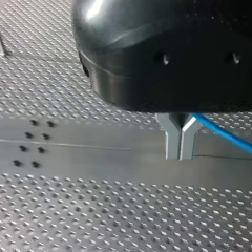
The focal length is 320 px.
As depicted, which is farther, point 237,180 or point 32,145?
point 32,145

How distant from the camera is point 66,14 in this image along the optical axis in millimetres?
855

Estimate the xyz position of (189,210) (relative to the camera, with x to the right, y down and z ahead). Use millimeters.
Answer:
(98, 131, 485)

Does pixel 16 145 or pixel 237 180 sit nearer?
pixel 237 180

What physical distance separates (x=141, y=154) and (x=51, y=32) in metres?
0.425

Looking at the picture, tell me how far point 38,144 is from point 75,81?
0.172 metres

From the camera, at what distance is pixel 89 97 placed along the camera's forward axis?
65.1 cm

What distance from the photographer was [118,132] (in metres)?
0.587

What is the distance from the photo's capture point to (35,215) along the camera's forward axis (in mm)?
486

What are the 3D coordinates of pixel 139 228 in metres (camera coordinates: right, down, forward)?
(0.019, 0.151, 0.467)

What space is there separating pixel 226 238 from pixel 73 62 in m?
0.485

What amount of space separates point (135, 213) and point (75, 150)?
0.157 meters

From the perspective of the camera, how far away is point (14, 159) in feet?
1.814

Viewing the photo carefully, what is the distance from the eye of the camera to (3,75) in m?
0.696

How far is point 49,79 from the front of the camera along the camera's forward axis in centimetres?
68.8

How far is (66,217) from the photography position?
481mm

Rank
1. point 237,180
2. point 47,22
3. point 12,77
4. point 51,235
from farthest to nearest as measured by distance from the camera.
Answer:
point 47,22
point 12,77
point 237,180
point 51,235

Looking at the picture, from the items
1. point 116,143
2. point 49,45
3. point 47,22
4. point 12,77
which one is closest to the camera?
point 116,143

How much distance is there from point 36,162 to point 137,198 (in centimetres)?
18.0

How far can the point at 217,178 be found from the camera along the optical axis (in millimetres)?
518

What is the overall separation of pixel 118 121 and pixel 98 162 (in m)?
0.098

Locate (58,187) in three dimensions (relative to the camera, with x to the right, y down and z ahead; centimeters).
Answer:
(-10.7, 9.8, 51.6)

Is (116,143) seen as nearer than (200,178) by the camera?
No
